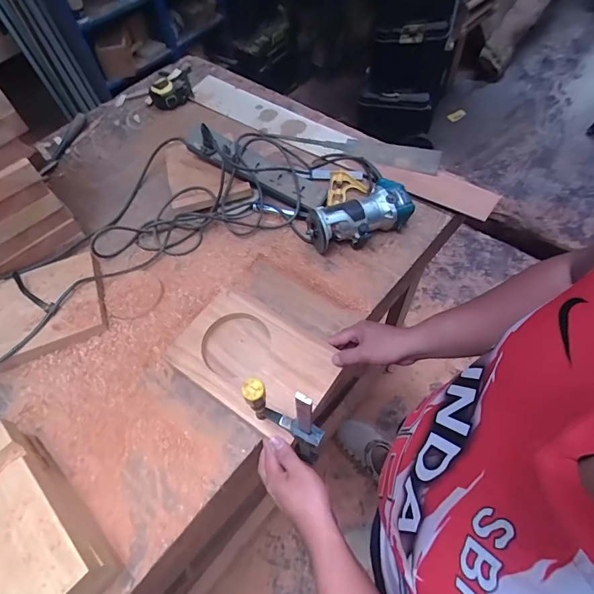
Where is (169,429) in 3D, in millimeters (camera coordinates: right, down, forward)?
(-203, 212, 629)

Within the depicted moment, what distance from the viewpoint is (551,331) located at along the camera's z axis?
27.1 centimetres

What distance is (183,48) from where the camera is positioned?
213.9cm

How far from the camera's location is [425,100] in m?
1.936

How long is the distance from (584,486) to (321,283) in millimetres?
551

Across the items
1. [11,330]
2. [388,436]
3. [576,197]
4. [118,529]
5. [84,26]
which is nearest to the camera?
[118,529]

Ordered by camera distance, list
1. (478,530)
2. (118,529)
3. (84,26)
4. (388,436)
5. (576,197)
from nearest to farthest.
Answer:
1. (478,530)
2. (118,529)
3. (388,436)
4. (84,26)
5. (576,197)

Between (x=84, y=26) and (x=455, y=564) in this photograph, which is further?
(x=84, y=26)

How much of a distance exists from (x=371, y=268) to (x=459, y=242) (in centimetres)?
124.3

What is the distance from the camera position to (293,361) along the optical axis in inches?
24.42

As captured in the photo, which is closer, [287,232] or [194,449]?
[194,449]

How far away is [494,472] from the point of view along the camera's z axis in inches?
9.89

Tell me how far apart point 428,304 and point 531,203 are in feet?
2.697

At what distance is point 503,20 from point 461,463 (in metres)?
2.793

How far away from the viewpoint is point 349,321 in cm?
70.6

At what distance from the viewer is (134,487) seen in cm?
59.0

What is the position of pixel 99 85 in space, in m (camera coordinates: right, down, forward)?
(-0.926, -0.992, 1.842)

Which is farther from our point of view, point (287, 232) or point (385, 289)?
point (287, 232)

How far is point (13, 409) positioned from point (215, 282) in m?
0.399

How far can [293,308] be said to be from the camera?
730 mm

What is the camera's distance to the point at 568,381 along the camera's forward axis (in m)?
0.242

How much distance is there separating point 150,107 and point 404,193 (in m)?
0.767

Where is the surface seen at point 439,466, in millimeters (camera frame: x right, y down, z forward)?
(114, 136, 315)
